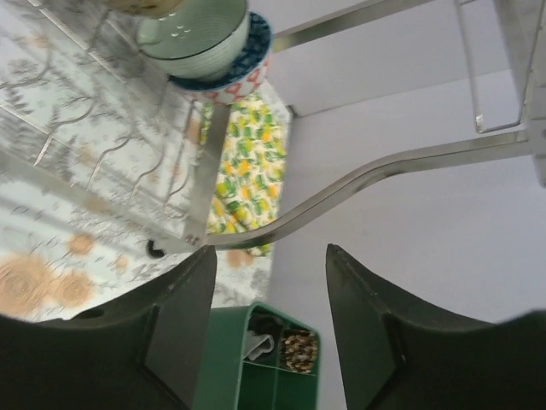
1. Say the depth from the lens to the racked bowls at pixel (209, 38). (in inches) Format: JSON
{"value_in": 12.0}
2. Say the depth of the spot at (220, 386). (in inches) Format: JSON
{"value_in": 13.3}
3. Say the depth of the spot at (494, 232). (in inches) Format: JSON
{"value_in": 19.4}
